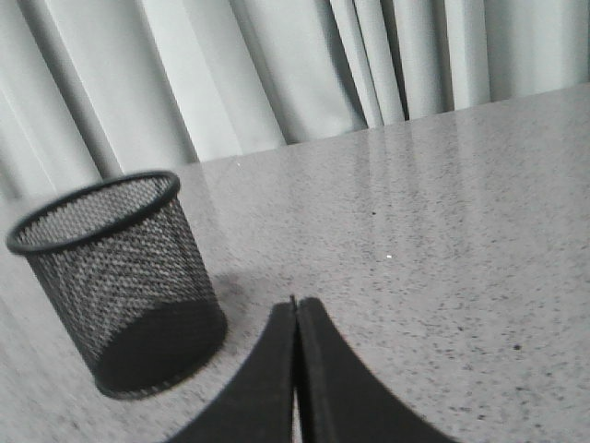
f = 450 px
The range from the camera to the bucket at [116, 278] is twenty-two centimetres.
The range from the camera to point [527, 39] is fifty-seven centimetres.
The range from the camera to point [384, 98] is fifty-nine centimetres.
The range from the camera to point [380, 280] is twenty-eight centimetres.
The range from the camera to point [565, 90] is fifty-three centimetres.
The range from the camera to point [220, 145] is sixty-three centimetres.
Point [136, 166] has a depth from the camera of sixty-six centimetres.
